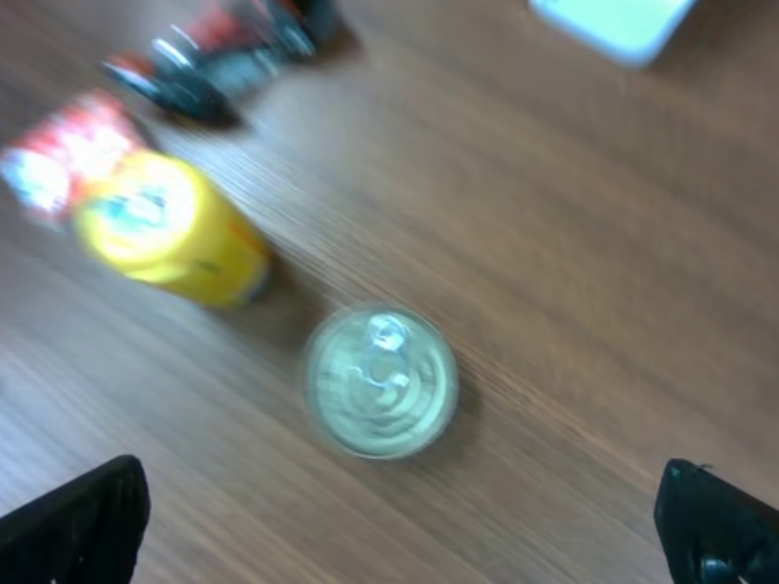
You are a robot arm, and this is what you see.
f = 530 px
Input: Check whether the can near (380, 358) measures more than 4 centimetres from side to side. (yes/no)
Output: yes
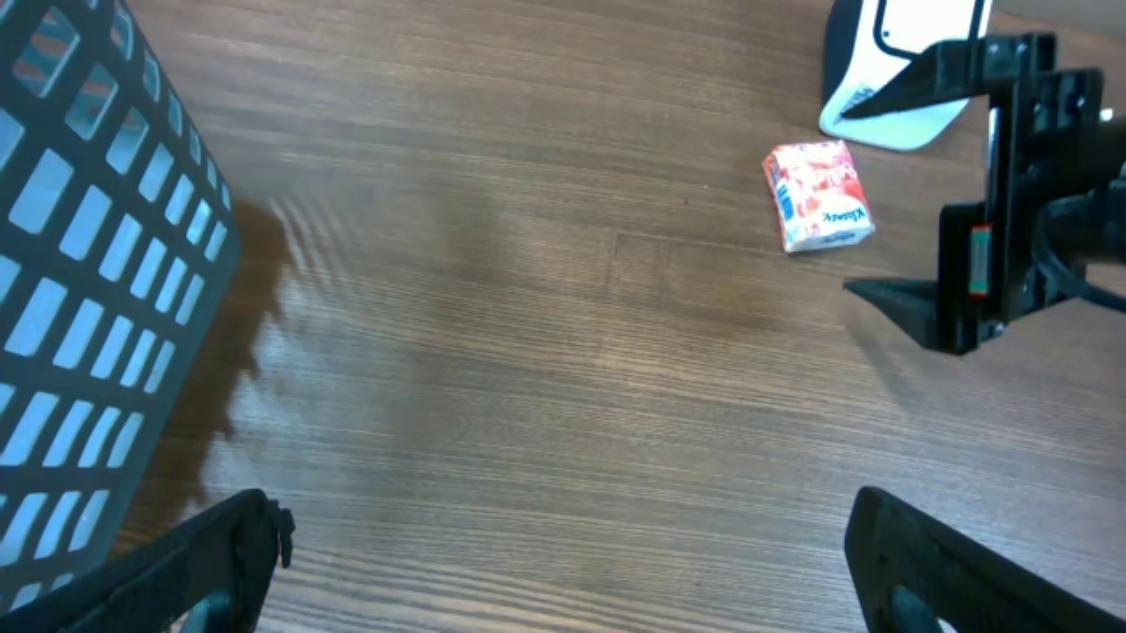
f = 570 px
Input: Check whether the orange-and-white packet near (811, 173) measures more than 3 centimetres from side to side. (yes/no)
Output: yes
